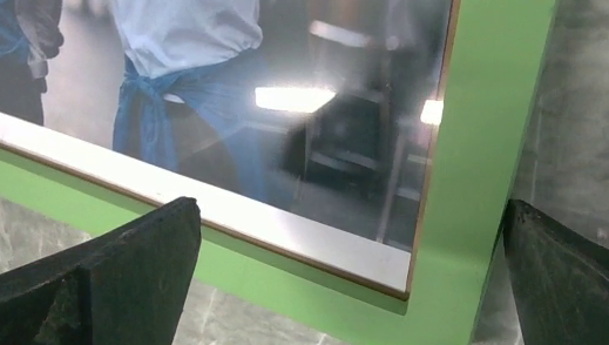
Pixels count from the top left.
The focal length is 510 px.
Camera-wise, the surface at [163, 67] or the surface at [112, 325], which is closer?
1) the surface at [112, 325] 2) the surface at [163, 67]
=> 1
What distance separates the surface at [44, 221] from the surface at [96, 136]?
1) 10 inches 2) 5 inches 3) 7 inches 4) 3 inches
=> 4
The surface at [410, 109] — depth?
1) 12 inches 2) 6 inches 3) 23 inches 4) 48 inches
=> 2
How far does the surface at [167, 128] sit from the surface at [273, 120]?
1) 2 inches 2) 1 inch
=> 1
please estimate depth for the surface at [273, 120]
1) 7 inches 2) 5 inches 3) 3 inches 4) 2 inches
=> 1
